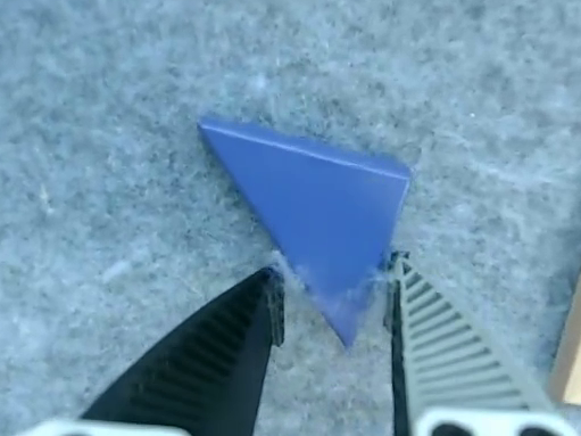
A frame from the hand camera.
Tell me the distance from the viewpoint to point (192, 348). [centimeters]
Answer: The camera sees point (192, 348) at a depth of 9.8 centimeters.
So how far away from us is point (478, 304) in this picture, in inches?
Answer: From the lens, point (478, 304) is about 4.9 inches away.
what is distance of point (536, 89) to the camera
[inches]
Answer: The depth of point (536, 89) is 4.2 inches.
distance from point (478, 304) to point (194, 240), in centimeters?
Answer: Straight-line distance, point (478, 304) to point (194, 240): 7.1 centimeters.
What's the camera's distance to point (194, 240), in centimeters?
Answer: From the lens, point (194, 240) is about 12.3 centimeters away.
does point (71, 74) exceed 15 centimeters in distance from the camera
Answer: no
